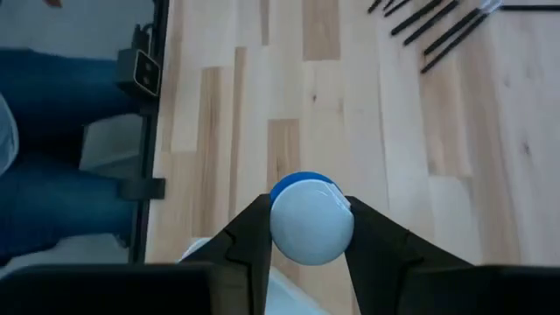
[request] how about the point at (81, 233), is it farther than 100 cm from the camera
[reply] No.
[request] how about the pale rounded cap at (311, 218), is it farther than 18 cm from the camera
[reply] No.
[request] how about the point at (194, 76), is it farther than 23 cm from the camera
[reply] Yes.
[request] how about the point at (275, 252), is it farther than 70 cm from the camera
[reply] No.
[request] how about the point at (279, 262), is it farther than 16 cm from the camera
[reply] Yes.
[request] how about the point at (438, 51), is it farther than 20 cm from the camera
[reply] Yes.
